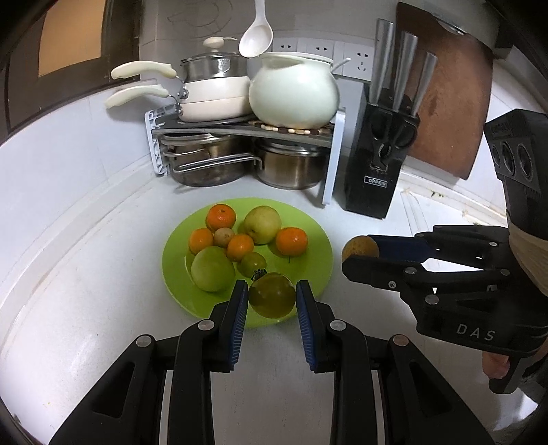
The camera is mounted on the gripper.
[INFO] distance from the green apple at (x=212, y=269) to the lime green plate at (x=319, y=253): 13.5cm
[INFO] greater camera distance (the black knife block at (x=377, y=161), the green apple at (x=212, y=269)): the black knife block
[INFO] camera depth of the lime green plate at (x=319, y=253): 26.6cm
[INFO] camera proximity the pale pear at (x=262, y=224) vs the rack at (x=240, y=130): the pale pear
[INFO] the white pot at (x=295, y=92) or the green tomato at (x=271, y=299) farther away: the white pot
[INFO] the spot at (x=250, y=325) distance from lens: 18.9cm
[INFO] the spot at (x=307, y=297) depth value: 10.1cm
